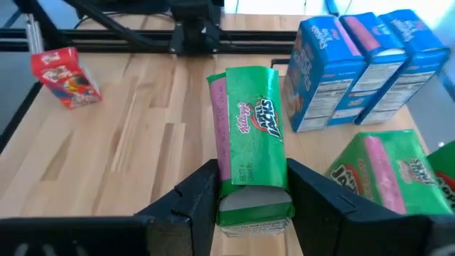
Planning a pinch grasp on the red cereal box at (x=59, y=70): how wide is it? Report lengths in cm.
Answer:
Somewhere near 8 cm.
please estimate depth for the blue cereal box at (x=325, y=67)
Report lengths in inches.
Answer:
It's about 8 in away.
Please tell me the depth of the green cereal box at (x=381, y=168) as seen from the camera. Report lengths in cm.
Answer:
16 cm or so.
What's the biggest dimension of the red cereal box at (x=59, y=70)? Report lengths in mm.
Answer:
About 127 mm.
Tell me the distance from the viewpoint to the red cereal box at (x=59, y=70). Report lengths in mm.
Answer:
Looks like 435 mm.
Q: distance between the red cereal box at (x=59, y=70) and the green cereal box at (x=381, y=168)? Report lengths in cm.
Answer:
About 53 cm.
